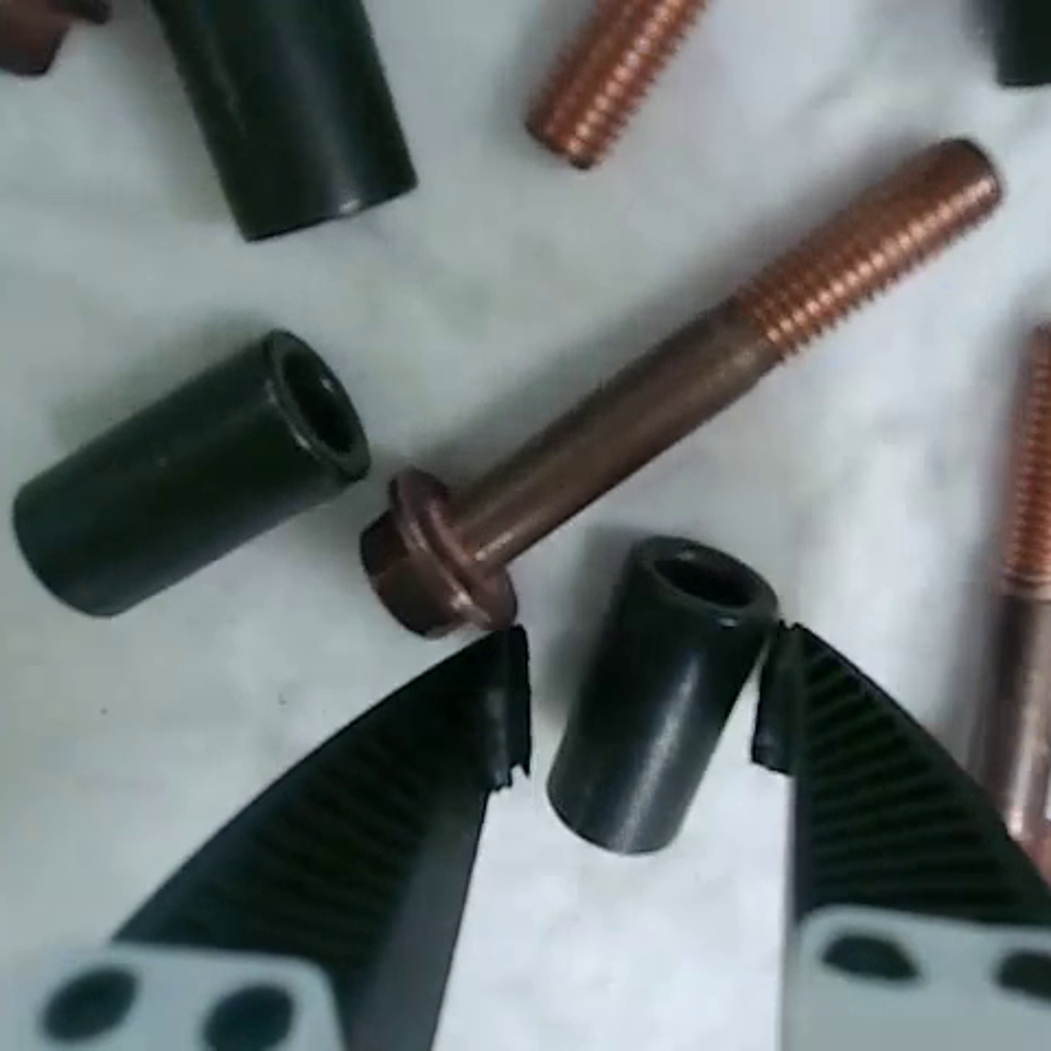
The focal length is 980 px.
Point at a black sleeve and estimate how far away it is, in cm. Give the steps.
Location: (660, 657)
Edges: (603, 849), (718, 551)
Apparent size = √((718 − 603)² + (849 − 551)²) = 319 px
Actual size ≈ 3.8 cm
Distance = focal length × actual size ÷ apparent size = 980 × 3.8 ÷ 319 = 11.7 cm
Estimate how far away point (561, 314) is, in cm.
10.6
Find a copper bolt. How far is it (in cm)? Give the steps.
Location: (690, 384)
Edges: (386, 603), (933, 144)
Apparent size = √((933 − 386)² + (603 − 144)²) = 714 px
Actual size ≈ 7.1 cm
Distance = focal length × actual size ÷ apparent size = 980 × 7.1 ÷ 714 = 9.7 cm
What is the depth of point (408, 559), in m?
0.102
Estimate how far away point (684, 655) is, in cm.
10.7
